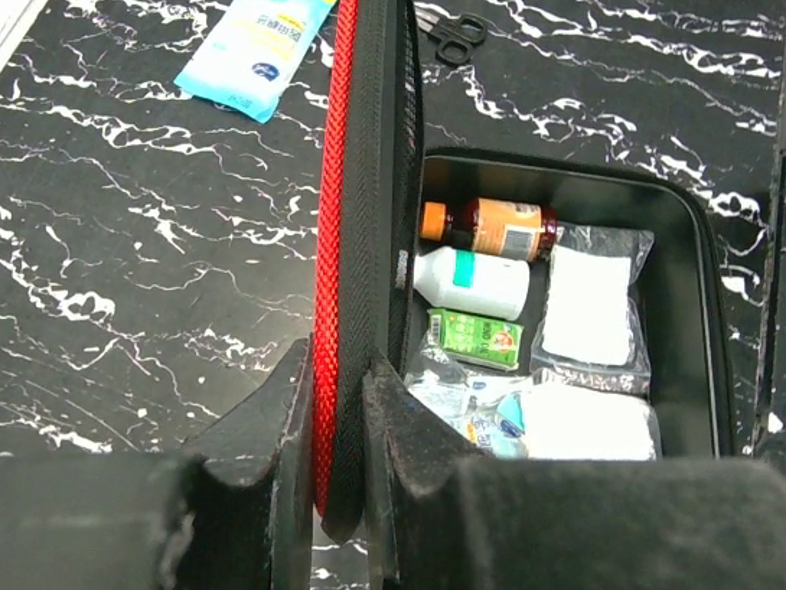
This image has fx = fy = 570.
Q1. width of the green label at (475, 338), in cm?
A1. roughly 3.3 centimetres

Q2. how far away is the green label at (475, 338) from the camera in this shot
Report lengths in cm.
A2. 41.5 centimetres, roughly.

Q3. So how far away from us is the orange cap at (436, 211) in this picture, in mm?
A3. Depth: 432 millimetres.

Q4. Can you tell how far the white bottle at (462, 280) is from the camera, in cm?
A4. The camera is 40.9 centimetres from the white bottle at (462, 280).

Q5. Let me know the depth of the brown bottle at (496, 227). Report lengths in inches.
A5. It's about 16.7 inches away.

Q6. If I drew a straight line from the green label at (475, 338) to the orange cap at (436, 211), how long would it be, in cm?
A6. Around 10.0 centimetres.

